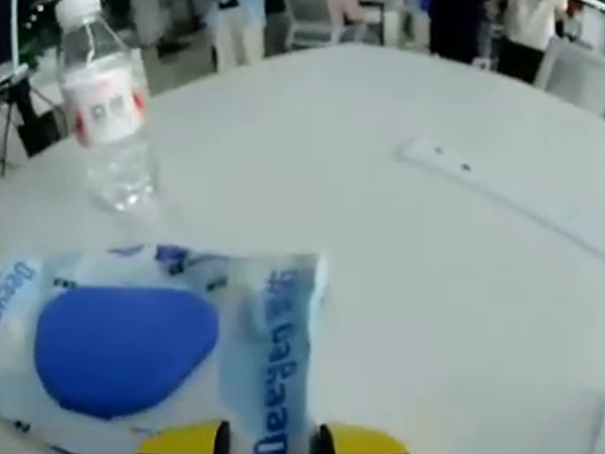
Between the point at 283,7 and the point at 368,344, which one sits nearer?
the point at 368,344

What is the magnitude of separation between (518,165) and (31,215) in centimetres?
48.1

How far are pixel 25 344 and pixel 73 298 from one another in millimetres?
42

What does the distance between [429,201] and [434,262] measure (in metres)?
0.065

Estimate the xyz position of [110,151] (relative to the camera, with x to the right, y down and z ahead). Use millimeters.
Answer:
(-135, -59, 215)

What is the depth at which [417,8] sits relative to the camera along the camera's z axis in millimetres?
3177

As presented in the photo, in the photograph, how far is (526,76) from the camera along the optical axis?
1.777 metres

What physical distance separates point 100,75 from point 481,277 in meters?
0.268

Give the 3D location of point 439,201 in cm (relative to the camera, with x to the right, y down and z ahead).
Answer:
(10.0, -2.1, 23.7)

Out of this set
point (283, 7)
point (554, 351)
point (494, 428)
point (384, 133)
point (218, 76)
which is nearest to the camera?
point (494, 428)

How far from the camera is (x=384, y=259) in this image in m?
0.191

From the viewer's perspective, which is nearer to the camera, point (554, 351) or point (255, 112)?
point (554, 351)

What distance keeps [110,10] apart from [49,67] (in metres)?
2.224

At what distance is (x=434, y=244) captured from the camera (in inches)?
7.86

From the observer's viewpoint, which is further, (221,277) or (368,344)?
(221,277)

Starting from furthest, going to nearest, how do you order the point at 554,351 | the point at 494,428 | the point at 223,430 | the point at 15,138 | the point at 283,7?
the point at 283,7 → the point at 15,138 → the point at 554,351 → the point at 494,428 → the point at 223,430

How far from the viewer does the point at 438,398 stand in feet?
0.405

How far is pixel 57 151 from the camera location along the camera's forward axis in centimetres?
39.7

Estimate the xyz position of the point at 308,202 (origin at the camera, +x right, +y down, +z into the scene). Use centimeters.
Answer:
(0.5, -1.7, 23.8)

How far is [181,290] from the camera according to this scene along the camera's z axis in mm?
164

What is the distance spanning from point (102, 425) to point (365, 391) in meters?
0.113

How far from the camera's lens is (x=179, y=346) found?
0.449 feet

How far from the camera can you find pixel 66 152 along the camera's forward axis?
15.07 inches
